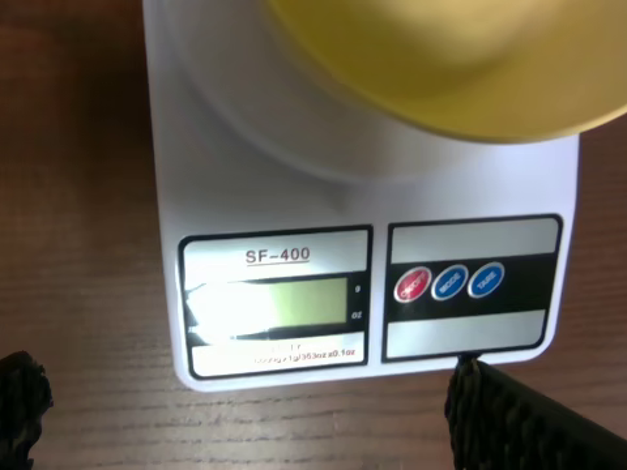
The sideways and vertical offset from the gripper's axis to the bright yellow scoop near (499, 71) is 73 millimeters to the right and 61 millimeters up.
